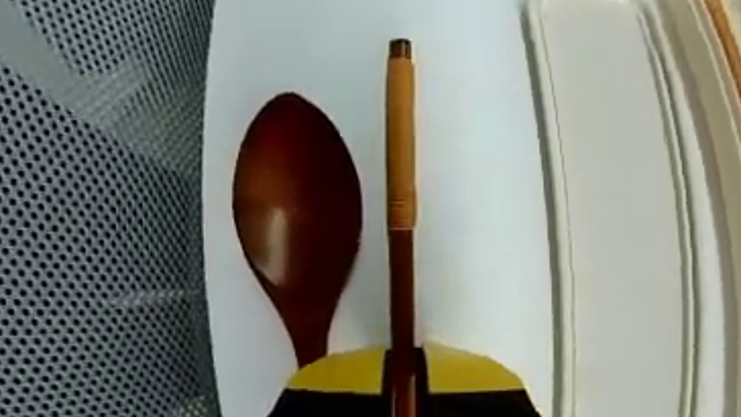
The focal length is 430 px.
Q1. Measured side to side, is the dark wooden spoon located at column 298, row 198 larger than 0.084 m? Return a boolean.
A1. False

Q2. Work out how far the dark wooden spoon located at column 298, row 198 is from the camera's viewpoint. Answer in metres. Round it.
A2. About 0.12 m.

